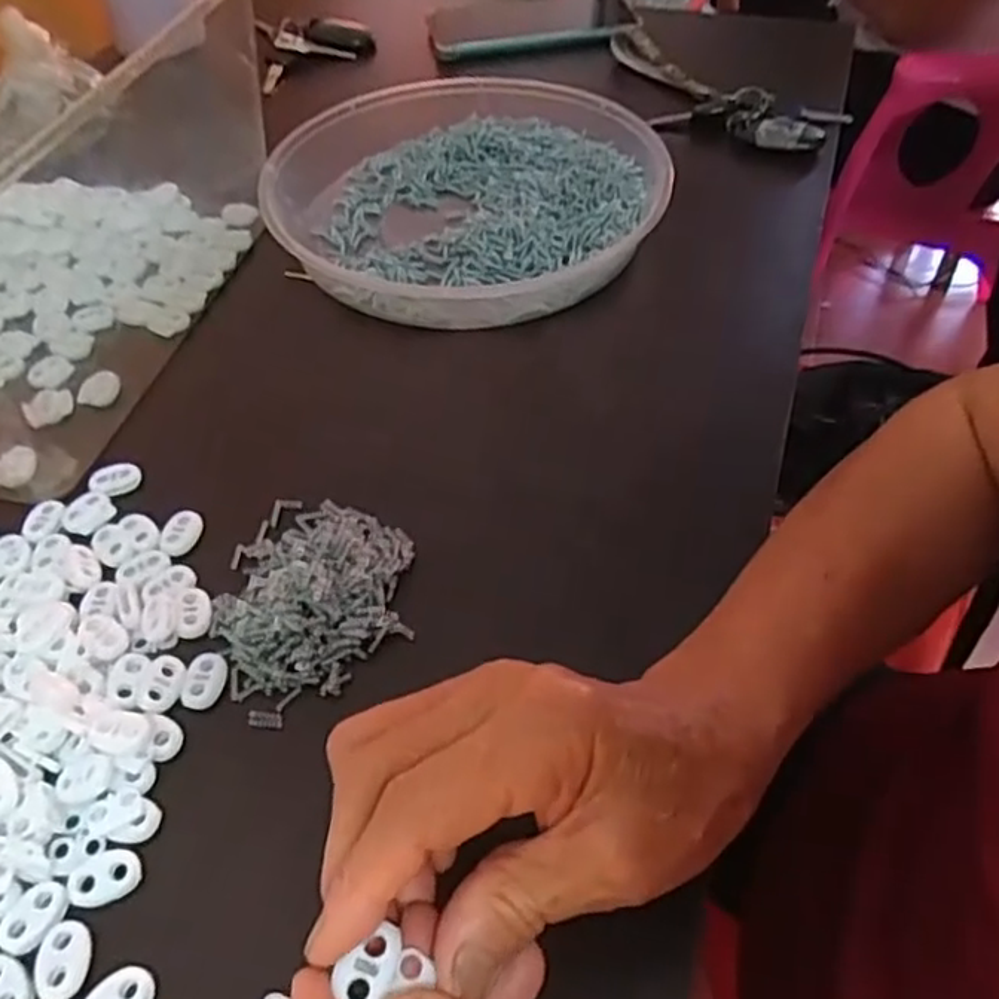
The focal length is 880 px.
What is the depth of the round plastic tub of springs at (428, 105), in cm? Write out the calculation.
Edge pixels: (258, 198), (671, 198)
Real span ≈ 24.5 cm
Span in the image = 671 − 258 = 413 px
Depth = focal length × real span / span in the image = 880 × 24.5 / 413 = 52.2 cm
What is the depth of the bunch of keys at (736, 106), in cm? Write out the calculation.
Edge pixels: (609, 47), (824, 141)
Real span ≈ 16.7 cm
Span in the image = √((824 − 609)² + (141 − 47)²) = 235 px
Depth = focal length × real span / span in the image = 880 × 16.7 / 235 = 62.5 cm
